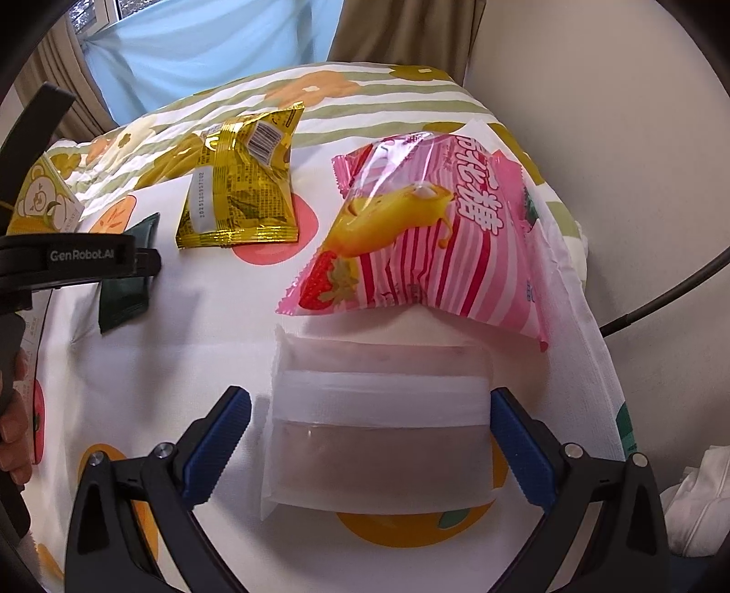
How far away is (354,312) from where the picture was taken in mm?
137

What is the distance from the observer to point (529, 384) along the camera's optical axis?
0.358 ft

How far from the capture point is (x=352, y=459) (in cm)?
8.8

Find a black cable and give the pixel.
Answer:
[663,299]

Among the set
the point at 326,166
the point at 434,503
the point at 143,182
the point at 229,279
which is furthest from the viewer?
the point at 143,182

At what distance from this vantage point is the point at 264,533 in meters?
0.090

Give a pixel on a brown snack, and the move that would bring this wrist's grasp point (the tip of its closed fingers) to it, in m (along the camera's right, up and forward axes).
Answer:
(379,434), offset (0.004, -0.006, -0.039)

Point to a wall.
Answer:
[616, 137]

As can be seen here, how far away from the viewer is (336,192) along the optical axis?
0.576 feet

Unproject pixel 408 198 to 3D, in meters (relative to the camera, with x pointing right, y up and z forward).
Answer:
(0.015, 0.039, 0.092)

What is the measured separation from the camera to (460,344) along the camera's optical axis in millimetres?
128

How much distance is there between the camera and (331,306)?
109 millimetres

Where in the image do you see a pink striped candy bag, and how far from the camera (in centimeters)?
(424, 233), 9.3 centimeters

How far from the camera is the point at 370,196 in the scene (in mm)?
100

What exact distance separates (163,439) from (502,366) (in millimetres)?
176

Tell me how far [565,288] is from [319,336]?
0.114 m

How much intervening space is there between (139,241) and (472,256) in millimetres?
215

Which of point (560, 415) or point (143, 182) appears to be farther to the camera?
point (143, 182)

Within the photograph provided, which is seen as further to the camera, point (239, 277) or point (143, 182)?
point (143, 182)

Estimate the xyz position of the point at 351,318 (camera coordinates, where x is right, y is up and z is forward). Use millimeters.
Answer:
(-6, -4, 136)

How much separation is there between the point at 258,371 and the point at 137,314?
0.099 meters
